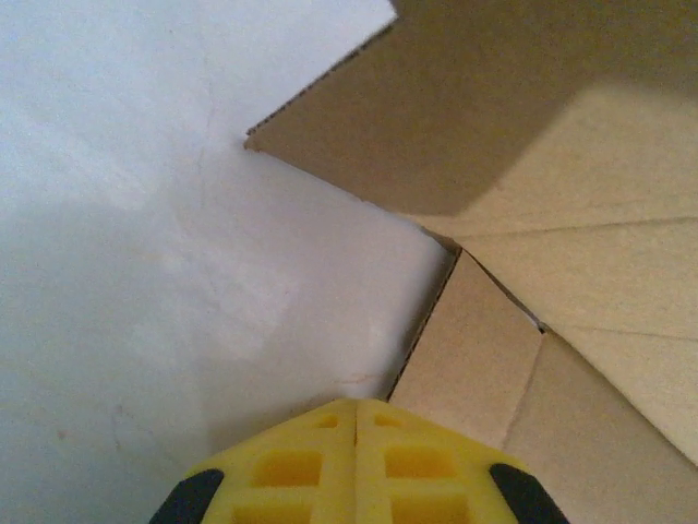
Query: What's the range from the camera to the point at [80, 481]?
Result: 6.8 centimetres.
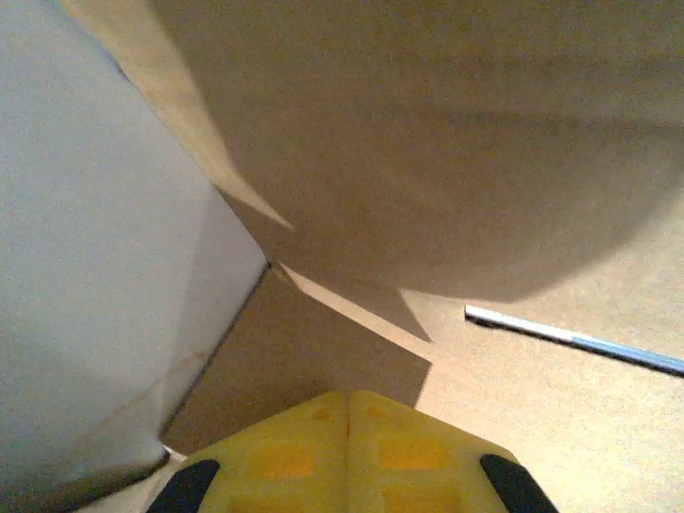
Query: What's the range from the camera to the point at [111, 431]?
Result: 7.8 centimetres.
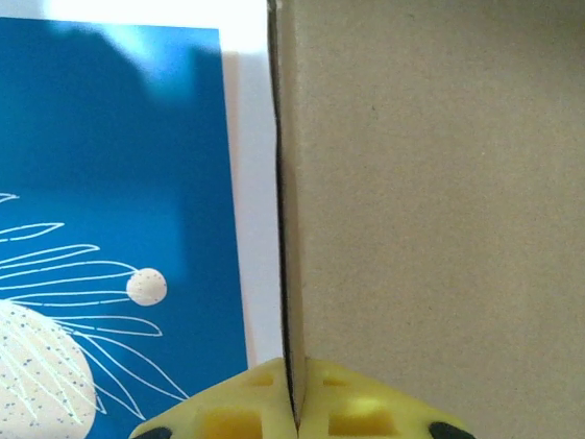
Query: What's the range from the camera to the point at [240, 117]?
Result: 38.8 centimetres.
